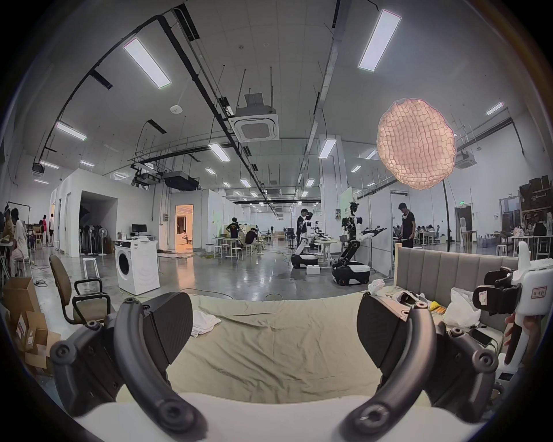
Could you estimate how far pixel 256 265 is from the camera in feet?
15.748

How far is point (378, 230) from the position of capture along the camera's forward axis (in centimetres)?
258.5

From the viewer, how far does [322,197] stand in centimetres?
654.4

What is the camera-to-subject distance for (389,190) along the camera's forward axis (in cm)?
254.5

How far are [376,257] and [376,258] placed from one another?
0.113ft

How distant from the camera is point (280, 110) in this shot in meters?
4.894

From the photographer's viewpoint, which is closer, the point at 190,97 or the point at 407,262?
the point at 407,262

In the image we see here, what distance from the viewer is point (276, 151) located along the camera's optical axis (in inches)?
301.53

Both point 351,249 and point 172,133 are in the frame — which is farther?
point 172,133

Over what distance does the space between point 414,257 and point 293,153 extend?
7781 mm

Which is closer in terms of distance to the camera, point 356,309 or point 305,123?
point 356,309

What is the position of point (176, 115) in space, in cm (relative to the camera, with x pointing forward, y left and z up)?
(438.4, 368.6, 390.4)

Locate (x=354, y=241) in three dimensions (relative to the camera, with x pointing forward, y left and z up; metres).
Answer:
(2.786, -1.436, -0.366)

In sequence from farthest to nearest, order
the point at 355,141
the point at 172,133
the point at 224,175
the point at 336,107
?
the point at 224,175 → the point at 355,141 → the point at 172,133 → the point at 336,107

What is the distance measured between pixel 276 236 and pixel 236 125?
218.85 inches

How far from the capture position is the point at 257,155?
7938 millimetres

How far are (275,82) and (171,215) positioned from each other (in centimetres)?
700.9

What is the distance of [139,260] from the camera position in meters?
1.878

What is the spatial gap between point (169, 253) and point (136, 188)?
3.473 metres

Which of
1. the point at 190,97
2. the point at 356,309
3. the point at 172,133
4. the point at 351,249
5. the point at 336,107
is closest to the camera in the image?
the point at 356,309

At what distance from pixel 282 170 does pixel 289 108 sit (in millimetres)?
4061

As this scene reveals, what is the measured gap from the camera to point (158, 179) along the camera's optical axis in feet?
20.576

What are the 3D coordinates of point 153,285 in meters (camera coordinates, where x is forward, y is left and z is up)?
(2.078, 2.066, -1.062)
